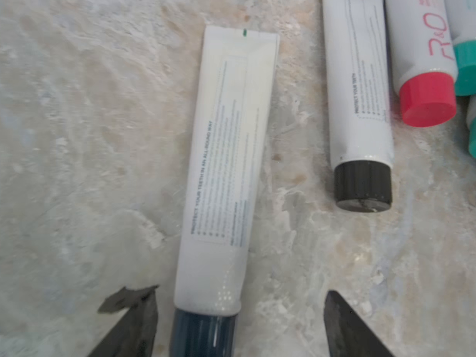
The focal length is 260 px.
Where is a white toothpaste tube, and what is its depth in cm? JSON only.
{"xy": [225, 159], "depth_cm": 12.9}
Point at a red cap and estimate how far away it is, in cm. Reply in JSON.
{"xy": [428, 100], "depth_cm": 13.9}
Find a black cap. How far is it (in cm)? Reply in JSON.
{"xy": [363, 186], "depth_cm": 12.2}
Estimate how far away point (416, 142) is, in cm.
15.7
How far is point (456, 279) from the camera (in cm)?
13.8
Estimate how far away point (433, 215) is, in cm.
14.6
